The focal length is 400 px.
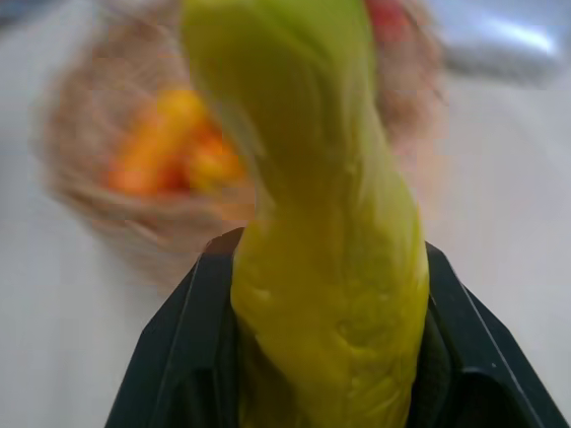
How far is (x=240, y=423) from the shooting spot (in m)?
0.06

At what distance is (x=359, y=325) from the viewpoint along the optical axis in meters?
0.06

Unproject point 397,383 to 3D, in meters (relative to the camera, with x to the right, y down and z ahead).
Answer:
(0.017, 0.026, 0.061)

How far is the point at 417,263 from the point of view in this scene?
0.06 metres

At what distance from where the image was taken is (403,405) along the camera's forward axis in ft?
0.21

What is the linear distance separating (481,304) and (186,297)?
0.160 ft

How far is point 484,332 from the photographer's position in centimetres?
6.0

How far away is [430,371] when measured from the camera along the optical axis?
0.198 ft

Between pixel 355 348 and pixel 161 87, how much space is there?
9.65 inches

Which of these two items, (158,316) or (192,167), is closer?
(158,316)

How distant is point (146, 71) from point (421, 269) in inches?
9.66

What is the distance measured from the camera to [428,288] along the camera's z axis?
0.07m

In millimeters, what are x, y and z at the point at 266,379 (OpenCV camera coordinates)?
(-3, 25, 62)

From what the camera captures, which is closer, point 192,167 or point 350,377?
point 350,377

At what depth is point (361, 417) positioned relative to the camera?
0.06 m

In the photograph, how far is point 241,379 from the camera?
6.4 centimetres

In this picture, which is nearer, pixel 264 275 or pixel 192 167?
pixel 264 275

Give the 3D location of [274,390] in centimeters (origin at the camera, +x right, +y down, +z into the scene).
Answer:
(-0.2, 2.7, 6.2)

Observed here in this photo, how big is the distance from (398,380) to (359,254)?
0.071 ft

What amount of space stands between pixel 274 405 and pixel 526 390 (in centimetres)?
3.6
